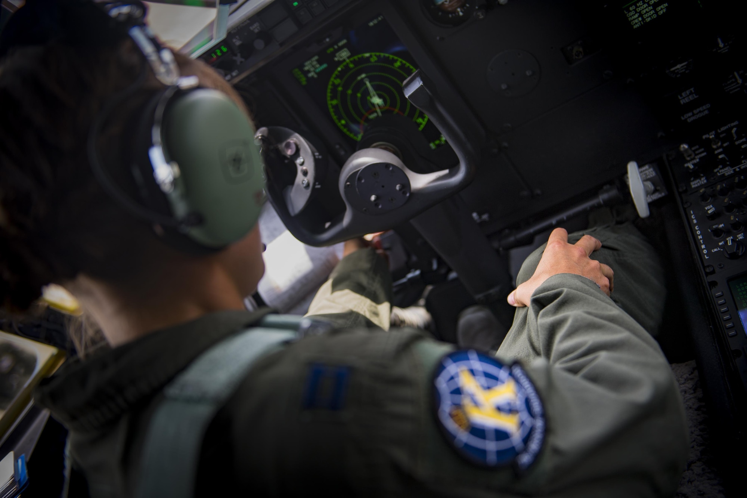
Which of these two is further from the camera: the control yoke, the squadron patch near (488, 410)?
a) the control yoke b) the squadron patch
a)
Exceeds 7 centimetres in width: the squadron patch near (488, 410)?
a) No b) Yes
b)
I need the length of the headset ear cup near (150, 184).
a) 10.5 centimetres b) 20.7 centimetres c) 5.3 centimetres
a)
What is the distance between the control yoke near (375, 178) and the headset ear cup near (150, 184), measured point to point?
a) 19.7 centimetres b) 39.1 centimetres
b)
